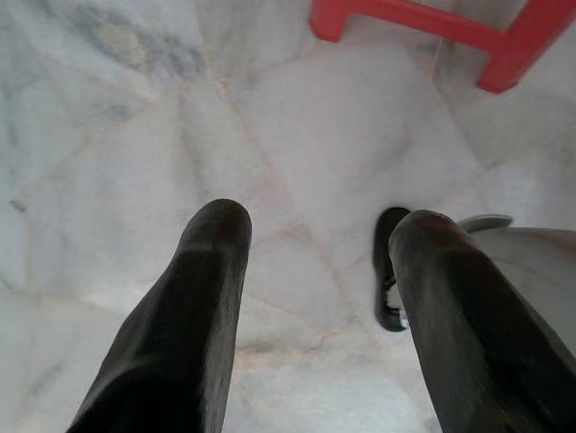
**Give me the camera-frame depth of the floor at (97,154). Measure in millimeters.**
685 millimeters

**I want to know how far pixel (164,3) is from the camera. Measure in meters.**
0.662 meters

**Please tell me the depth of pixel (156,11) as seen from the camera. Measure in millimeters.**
664 millimeters

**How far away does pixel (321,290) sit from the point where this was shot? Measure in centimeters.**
64.2 centimeters

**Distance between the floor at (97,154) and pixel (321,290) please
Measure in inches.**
17.8 inches

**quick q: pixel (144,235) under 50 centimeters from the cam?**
no

